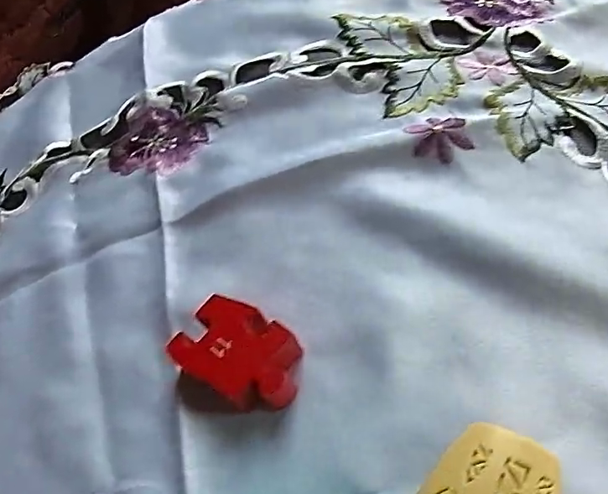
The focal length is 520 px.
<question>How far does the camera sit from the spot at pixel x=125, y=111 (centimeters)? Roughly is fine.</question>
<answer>The spot at pixel x=125, y=111 sits 30 centimeters from the camera.</answer>
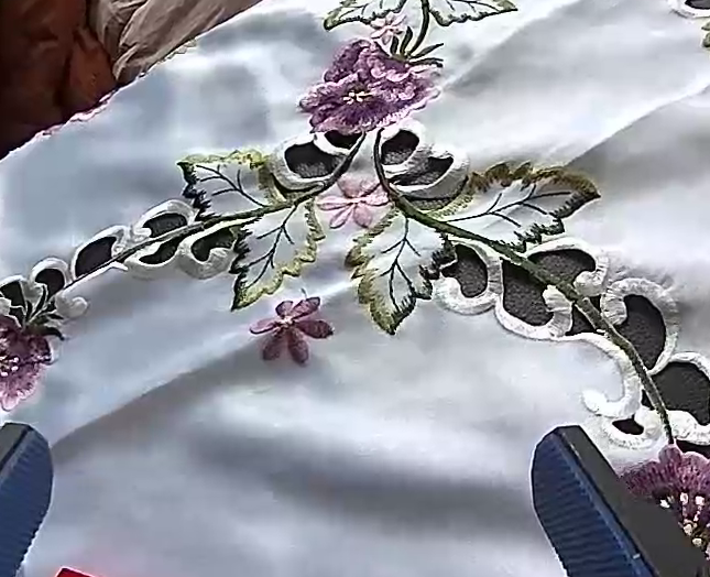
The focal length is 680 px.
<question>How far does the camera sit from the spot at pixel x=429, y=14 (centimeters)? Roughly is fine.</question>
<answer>The spot at pixel x=429, y=14 sits 32 centimeters from the camera.</answer>
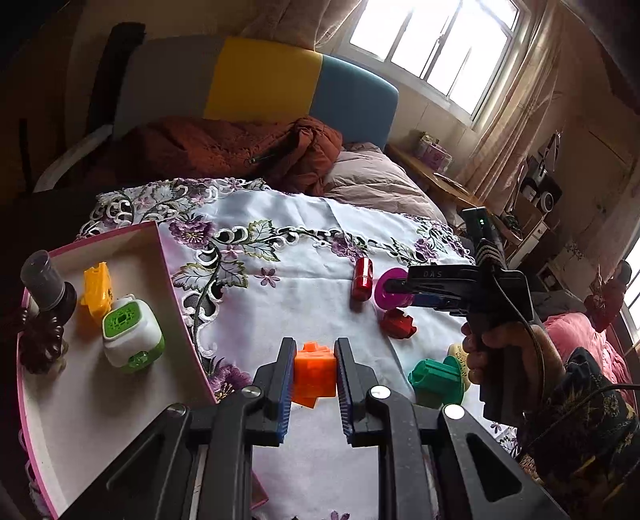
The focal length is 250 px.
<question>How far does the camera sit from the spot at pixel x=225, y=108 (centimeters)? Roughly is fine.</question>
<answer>The spot at pixel x=225, y=108 sits 67 centimeters from the camera.</answer>
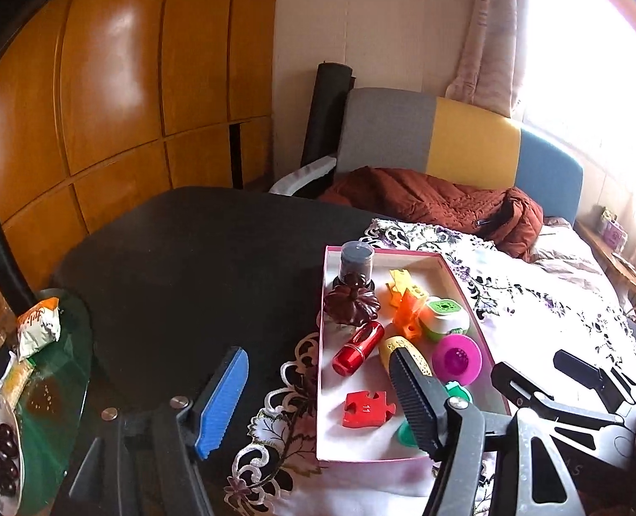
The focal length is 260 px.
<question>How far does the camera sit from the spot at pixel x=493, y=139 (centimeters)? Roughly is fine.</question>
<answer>The spot at pixel x=493, y=139 sits 78 centimeters from the camera.</answer>
